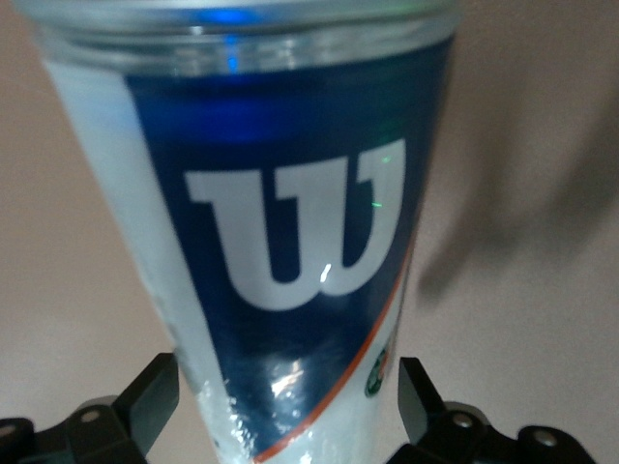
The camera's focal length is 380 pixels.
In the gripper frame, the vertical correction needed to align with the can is 0.09 meters up.
